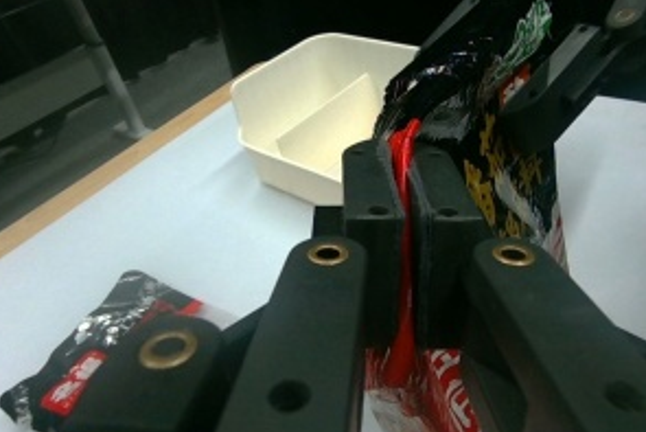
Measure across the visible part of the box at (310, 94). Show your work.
Real span ~ 16.2 cm
Opposite edges: (266, 183), (341, 34)
Span in pixels = sqrt((341 - 266)**2 + (183 - 34)**2) = 167 px
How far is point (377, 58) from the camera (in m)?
0.441
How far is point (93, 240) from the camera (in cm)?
42.0
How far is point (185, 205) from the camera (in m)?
0.442
